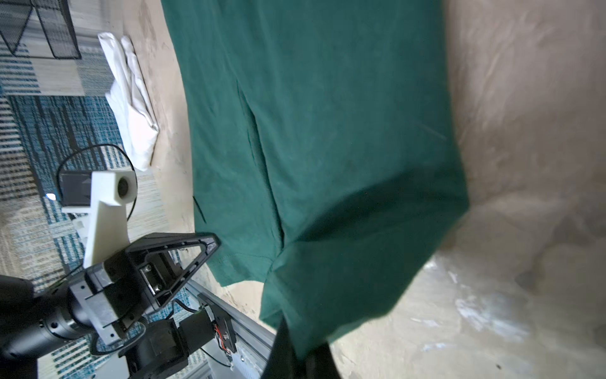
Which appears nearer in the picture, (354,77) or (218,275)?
(354,77)

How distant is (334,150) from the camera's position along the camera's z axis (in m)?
0.112

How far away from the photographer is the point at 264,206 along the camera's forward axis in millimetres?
176

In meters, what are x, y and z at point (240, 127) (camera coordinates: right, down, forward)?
(-0.048, -0.046, 0.174)

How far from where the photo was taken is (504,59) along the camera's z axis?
2.69 inches

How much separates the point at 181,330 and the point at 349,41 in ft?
1.708

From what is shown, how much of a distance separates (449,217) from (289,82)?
101mm

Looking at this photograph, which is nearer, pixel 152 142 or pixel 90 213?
pixel 90 213

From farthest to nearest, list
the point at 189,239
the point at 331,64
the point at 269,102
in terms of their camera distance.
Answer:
the point at 189,239 > the point at 269,102 > the point at 331,64

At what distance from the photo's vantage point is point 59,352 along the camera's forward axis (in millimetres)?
523

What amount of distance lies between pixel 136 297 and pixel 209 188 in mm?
118

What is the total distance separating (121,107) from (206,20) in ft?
1.963

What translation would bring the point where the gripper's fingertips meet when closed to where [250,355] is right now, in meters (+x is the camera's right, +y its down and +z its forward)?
(-0.078, 0.202, 0.247)

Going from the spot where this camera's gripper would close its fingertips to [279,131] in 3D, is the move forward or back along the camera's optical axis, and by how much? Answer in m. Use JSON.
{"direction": "forward", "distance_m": 0.045}

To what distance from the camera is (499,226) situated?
0.260 feet

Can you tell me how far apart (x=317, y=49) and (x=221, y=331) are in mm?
478

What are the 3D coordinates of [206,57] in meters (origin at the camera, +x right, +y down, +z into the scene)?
(-0.081, -0.105, 0.186)

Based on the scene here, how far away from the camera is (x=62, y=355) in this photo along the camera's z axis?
1.723ft

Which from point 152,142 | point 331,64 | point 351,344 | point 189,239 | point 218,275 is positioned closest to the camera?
point 331,64

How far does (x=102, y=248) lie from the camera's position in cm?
20.7

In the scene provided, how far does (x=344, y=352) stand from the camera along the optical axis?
0.553 ft

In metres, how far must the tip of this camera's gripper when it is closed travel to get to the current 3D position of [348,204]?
0.054

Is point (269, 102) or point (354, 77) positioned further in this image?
point (269, 102)

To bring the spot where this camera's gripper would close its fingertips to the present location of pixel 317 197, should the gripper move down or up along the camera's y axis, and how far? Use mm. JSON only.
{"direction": "up", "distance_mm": 45}

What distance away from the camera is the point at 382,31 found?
0.084 meters

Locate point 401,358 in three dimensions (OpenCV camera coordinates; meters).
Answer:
(0.062, 0.097, 0.128)

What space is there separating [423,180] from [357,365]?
0.480 feet
